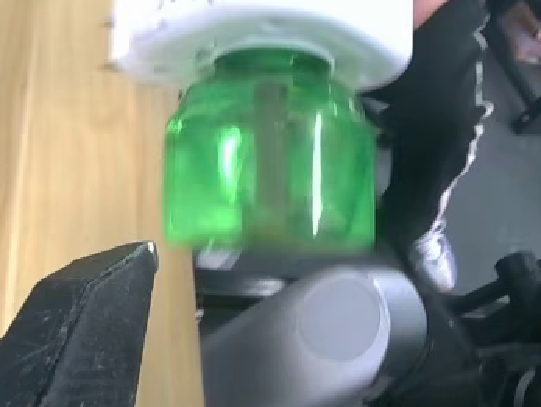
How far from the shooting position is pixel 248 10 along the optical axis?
0.310 feet

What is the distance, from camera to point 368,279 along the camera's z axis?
418mm

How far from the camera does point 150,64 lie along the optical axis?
0.361ft

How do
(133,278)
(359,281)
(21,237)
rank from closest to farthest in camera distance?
1. (133,278)
2. (21,237)
3. (359,281)

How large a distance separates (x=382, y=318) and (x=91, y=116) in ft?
0.756

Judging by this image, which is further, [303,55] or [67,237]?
[67,237]

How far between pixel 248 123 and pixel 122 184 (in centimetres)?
29.0

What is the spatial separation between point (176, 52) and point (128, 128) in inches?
12.28

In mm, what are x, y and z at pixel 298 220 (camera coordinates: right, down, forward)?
(5, 3, 101)

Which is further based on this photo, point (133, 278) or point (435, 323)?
point (435, 323)

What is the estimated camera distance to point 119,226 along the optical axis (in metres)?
0.356

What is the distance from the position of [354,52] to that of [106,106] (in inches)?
13.08

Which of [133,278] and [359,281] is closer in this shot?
[133,278]

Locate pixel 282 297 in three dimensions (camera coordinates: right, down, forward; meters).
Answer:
(0.010, 0.068, 0.446)

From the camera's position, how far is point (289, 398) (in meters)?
0.418

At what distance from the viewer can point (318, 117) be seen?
99mm

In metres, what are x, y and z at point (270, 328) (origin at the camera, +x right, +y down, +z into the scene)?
(0.001, 0.088, 0.434)

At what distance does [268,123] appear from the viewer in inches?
3.88

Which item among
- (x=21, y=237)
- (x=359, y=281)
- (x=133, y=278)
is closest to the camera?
(x=133, y=278)

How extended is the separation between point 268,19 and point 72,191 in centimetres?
28.7

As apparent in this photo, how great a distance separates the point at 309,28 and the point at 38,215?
0.277 metres

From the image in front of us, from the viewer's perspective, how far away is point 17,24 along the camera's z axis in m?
0.428

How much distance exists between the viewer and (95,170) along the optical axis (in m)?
0.374
